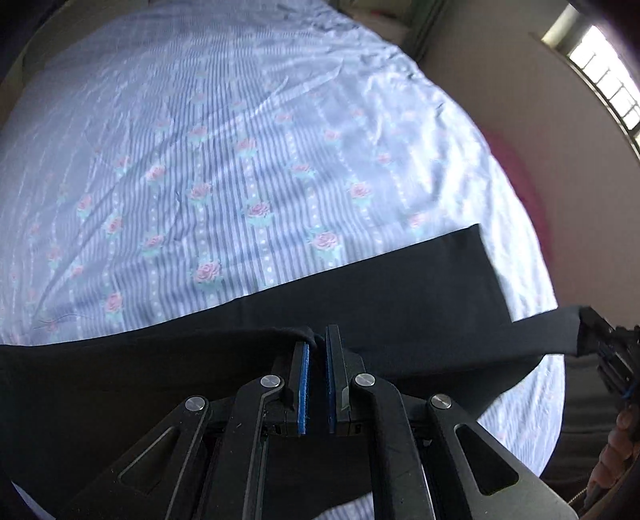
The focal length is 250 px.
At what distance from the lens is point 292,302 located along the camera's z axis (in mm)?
194

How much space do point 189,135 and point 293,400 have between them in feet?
0.937

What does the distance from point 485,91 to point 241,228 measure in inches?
55.25

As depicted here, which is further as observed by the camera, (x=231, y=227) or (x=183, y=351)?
(x=231, y=227)

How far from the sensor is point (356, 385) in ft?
0.254

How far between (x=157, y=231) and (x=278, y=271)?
12.0 cm

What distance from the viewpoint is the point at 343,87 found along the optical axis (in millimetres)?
299

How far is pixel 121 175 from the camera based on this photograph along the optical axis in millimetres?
195

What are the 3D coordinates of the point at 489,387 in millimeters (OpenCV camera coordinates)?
(155, 103, 162)

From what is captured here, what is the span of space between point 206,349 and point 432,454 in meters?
0.136

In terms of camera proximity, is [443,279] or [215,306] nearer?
[215,306]

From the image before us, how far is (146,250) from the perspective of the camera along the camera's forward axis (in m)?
0.182

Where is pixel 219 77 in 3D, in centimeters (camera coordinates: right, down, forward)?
(-14.6, -29.4, 26.5)

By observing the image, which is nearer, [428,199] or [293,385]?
[293,385]

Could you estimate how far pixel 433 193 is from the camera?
0.859 ft

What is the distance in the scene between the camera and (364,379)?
0.264 ft

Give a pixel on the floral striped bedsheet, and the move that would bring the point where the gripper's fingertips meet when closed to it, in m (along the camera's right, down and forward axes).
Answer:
(240, 160), offset (-0.077, -0.148, 0.094)

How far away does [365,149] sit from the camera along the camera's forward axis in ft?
0.852
